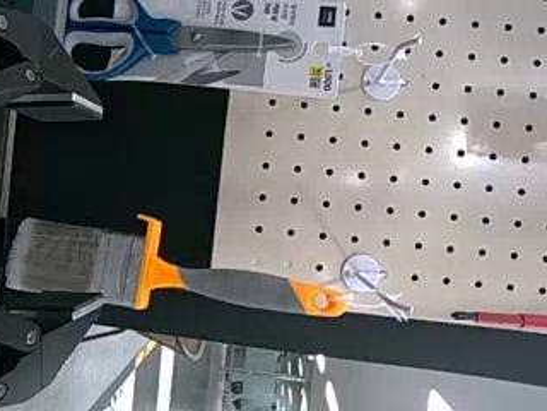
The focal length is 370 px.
> How far back from the lens is the paint brush located at <151, 274>? No need to be exact. Answer in a sentence.
The paint brush located at <151, 274> has a depth from the camera of 26 cm.
> Looking at this photo, what's the depth of pixel <288, 57>? No need to be exact. Answer in a sentence.
The depth at pixel <288, 57> is 27 cm.
> Which lies at a shorter distance from the camera: pixel <313, 60> or pixel <224, 259>? Answer in a sentence.
Looking at pixel <313, 60> and pixel <224, 259>, what sits nearer the lens is pixel <313, 60>.
> Depth to pixel <346, 250>, please. No need to be exact. Answer in a sentence.
Pixel <346, 250> has a depth from the camera of 35 cm.
